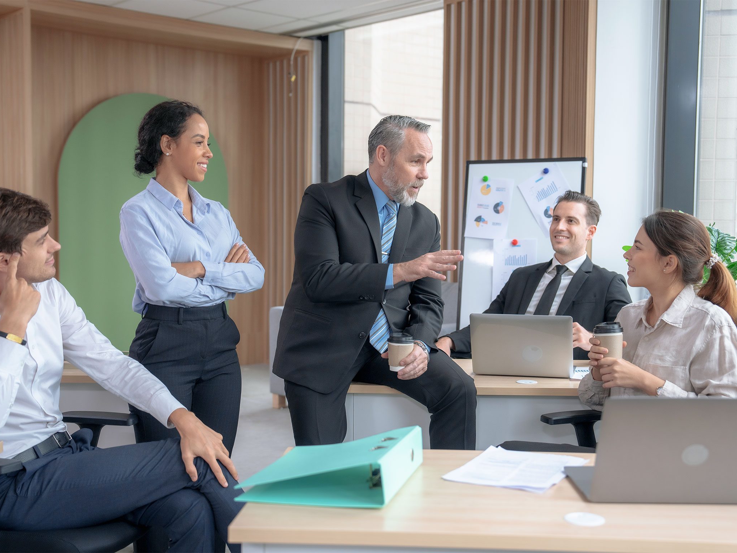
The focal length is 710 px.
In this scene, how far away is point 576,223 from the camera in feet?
10.6

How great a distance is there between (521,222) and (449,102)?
5.47 ft

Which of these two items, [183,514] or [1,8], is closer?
[183,514]

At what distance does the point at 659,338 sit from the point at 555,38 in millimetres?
3151

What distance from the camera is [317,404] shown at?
241 cm

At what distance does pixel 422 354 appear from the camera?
7.75 ft

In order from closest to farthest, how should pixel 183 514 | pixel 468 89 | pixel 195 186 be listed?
pixel 183 514 < pixel 468 89 < pixel 195 186

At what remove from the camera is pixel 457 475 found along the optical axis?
1398 mm

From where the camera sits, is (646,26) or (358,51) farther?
(358,51)

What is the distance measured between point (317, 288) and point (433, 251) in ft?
1.79

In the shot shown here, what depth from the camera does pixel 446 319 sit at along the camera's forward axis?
5.29 meters

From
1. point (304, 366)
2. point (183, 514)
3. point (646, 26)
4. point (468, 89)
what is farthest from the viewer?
point (468, 89)

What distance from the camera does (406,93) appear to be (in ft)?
26.6

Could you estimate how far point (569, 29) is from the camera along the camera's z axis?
4321 millimetres

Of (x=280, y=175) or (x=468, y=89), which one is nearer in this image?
(x=468, y=89)

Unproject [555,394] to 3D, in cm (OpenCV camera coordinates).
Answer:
(63, 39, 238)

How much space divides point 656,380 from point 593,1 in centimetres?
278

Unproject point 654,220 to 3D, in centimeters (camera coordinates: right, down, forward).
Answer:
(88, -17, 217)

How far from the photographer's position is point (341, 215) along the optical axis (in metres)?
2.49

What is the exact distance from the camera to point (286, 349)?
97.6 inches

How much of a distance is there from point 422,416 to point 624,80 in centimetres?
244

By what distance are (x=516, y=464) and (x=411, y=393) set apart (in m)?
0.98

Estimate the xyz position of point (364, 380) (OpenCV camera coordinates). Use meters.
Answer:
(-0.01, 0.37, 2.55)
